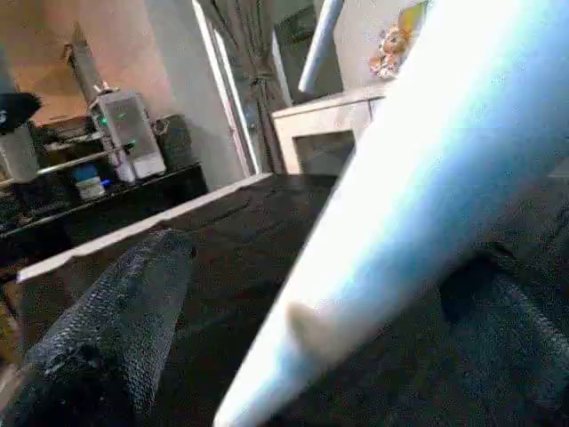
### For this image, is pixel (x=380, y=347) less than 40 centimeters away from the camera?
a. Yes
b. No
a

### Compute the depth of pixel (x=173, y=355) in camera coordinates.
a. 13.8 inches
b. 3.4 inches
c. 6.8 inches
a

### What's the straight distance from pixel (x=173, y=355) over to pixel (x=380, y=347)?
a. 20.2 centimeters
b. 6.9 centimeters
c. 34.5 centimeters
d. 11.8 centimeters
a

